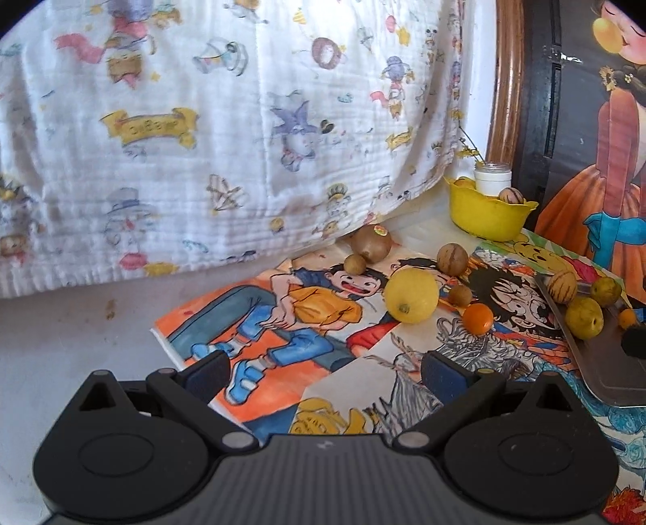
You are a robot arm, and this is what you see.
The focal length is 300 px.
> which is nearer, the big yellow lemon at [411, 296] or point [541, 466]
point [541, 466]
> Identify whichever of the walnut-like fruit at [452, 259] and the yellow bowl at [491, 212] lies farther from the camera.
the yellow bowl
> Estimate the camera's range to the cartoon-print cloth at [226, 133]. I need it in mm.
approx. 201 mm
> What depth would a depth sensor at the camera report for the sticker at [381, 230], in mm?
approx. 394 mm
> Point [111, 158] or the cartoon-print mat at [307, 307], farther from camera?
the cartoon-print mat at [307, 307]
> Tell me the distance from the viewpoint to point [563, 283]. I need it in mm.
approx. 336 mm
> depth of point [145, 266]
I need it in mm.
approx. 208 mm
> Tell me the distance from the camera to point [368, 362]. I need it in mm.
approx. 239 mm
